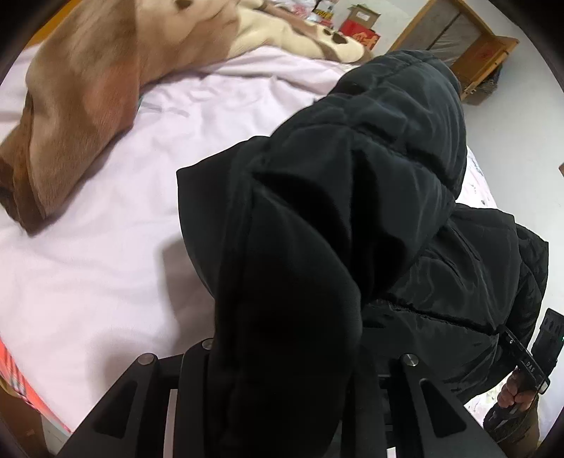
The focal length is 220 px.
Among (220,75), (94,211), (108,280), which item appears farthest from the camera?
(220,75)

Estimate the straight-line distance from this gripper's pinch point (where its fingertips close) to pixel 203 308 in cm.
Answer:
11.2

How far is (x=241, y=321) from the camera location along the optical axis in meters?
0.062

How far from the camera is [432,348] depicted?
0.542 feet

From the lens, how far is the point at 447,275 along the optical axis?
19.5 centimetres

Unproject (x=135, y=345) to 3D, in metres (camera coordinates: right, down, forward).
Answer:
(-0.143, 0.098, 0.162)

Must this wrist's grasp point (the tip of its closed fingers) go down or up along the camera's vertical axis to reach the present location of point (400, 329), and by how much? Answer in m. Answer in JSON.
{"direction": "down", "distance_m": 0.039}

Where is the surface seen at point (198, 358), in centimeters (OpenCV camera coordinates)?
(-2.9, 3.9, 6.5)

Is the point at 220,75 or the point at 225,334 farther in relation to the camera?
the point at 220,75

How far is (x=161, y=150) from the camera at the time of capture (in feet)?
0.879

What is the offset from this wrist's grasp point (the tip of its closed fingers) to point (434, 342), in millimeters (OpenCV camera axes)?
(162, 66, 37)

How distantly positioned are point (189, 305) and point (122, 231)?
0.396ft

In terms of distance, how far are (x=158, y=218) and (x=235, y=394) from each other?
241mm

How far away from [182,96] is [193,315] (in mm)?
392

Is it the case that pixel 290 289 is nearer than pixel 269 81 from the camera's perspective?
Yes

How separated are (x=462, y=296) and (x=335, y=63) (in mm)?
819

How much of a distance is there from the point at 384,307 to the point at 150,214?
275 millimetres

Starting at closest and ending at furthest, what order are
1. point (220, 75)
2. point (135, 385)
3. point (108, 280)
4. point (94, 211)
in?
point (135, 385), point (108, 280), point (94, 211), point (220, 75)

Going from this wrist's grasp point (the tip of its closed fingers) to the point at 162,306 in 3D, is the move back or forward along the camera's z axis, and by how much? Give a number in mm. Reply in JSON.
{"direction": "forward", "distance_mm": 62}

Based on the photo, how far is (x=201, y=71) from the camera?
0.322 metres

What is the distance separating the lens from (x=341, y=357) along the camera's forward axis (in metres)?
0.056

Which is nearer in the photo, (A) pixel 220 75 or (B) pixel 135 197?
(B) pixel 135 197

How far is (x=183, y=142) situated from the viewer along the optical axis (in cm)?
28.7

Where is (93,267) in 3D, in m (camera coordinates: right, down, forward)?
(-0.203, 0.023, 0.172)

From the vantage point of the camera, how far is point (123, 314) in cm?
17.0

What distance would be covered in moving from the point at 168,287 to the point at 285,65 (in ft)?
1.742

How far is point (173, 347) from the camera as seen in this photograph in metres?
0.178
